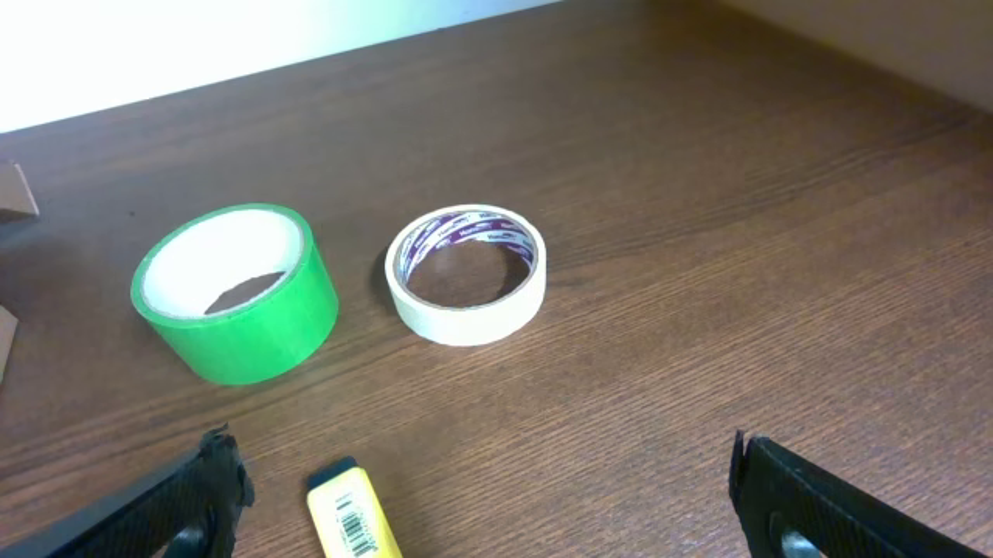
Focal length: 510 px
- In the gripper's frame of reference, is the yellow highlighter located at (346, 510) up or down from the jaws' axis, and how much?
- Move 9.7 centimetres down.
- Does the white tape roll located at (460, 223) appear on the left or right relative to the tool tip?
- From what I can see, left.
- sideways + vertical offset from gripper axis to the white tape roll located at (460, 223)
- It's 2.2 centimetres left and 3.0 centimetres down.
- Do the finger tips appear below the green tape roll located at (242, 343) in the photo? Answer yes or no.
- Yes.
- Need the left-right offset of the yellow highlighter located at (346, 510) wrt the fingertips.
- Should be 5.8 centimetres left.
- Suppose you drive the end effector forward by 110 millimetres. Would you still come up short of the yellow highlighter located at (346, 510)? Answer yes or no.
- no
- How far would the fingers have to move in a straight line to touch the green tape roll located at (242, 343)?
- Looks like 18.7 centimetres.
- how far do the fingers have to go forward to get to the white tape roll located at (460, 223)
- Around 23.0 centimetres forward.
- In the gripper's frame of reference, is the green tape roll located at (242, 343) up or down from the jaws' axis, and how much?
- You'd move 5.7 centimetres down.
